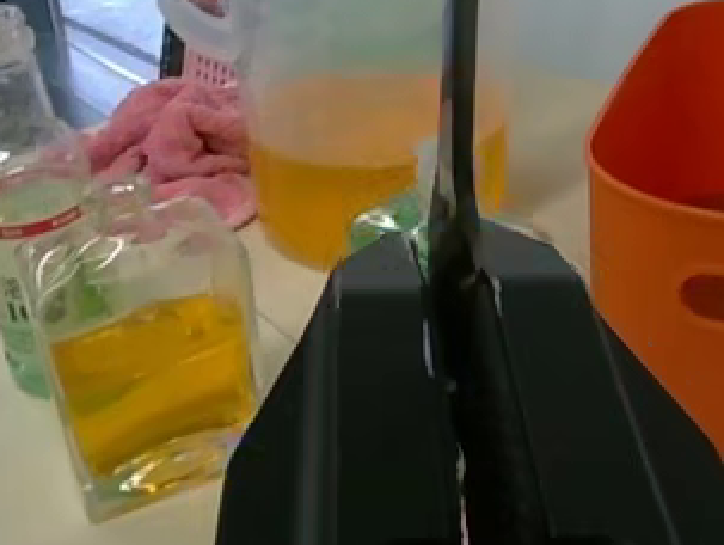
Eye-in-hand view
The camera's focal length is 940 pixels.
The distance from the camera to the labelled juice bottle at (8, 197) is 0.429 m.
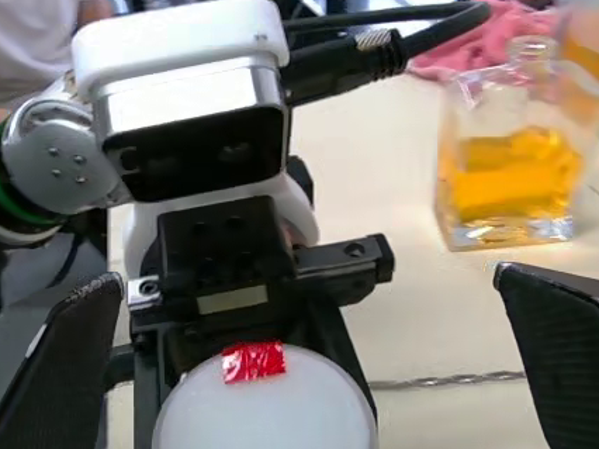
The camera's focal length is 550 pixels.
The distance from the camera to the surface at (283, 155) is 0.141 m.
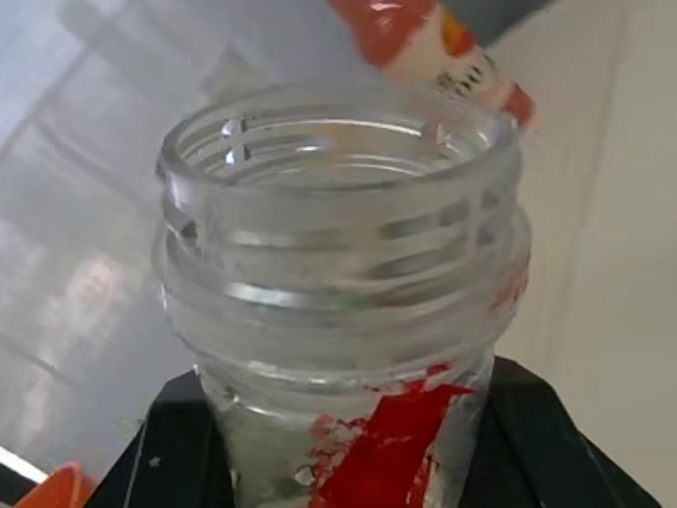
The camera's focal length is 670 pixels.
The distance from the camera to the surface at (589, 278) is 0.351 m.
